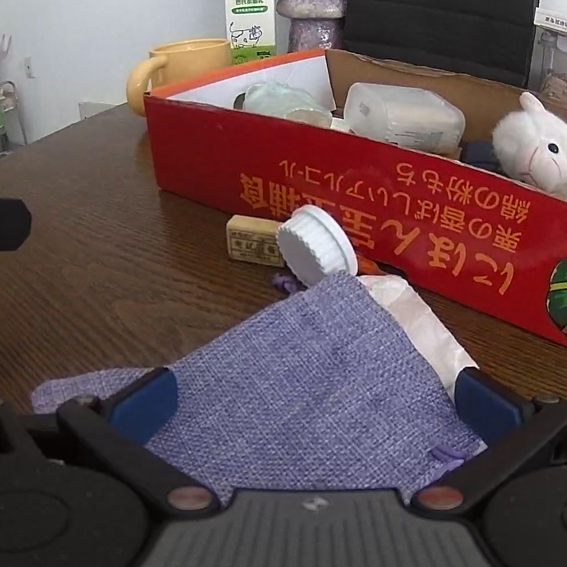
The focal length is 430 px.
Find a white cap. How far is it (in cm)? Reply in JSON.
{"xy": [315, 245], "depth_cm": 18.0}
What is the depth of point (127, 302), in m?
0.196
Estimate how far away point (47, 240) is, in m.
0.239
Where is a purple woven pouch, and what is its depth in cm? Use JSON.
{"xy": [315, 395], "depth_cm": 14.1}
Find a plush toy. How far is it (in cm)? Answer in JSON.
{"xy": [540, 152], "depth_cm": 20.2}
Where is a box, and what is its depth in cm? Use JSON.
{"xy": [550, 265], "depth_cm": 16.0}
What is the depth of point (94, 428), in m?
0.071
